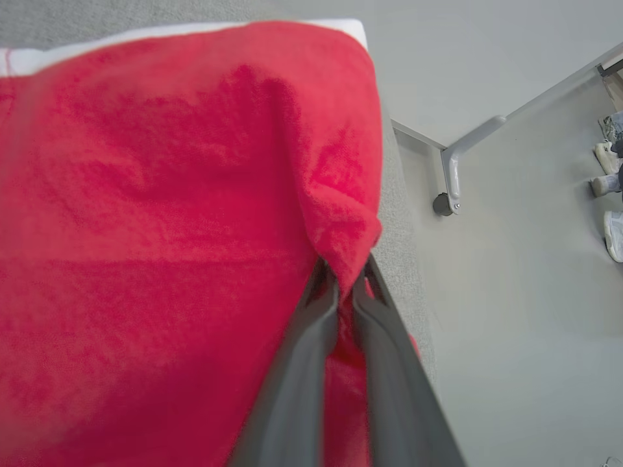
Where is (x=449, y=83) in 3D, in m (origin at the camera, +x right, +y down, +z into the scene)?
(0.343, -0.374, 0.765)

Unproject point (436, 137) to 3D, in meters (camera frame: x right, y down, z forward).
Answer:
(0.379, -0.292, 0.941)

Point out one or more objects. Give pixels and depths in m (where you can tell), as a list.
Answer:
- garment [145,227]
- metal leg [451,168]: 0.848 m

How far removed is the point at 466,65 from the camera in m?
0.71

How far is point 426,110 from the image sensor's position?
0.84 m

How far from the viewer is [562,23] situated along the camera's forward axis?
578 millimetres

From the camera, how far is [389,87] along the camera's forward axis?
773 mm

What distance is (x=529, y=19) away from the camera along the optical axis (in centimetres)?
60.4

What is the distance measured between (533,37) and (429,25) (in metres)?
0.23

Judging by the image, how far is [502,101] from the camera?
30.86 inches

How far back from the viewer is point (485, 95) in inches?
30.72

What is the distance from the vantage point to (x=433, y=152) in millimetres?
982

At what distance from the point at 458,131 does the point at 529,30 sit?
31.8 cm
